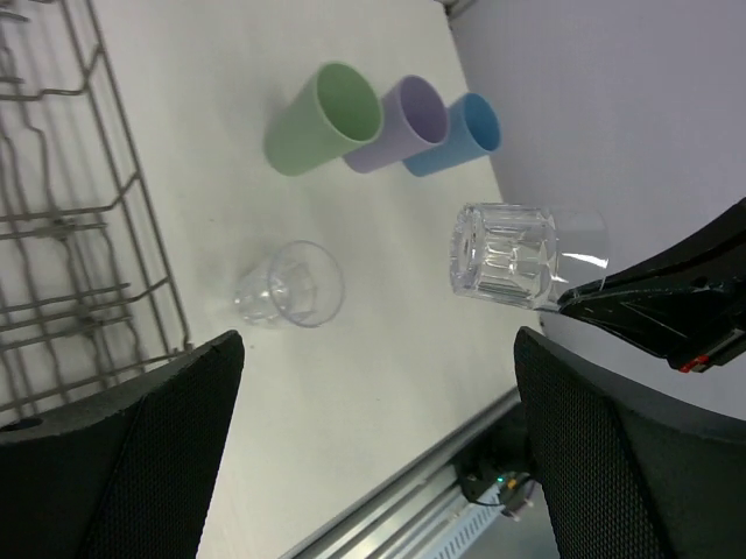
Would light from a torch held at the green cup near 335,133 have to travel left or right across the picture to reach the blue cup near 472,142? right
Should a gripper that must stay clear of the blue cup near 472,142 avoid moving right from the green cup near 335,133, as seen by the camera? yes
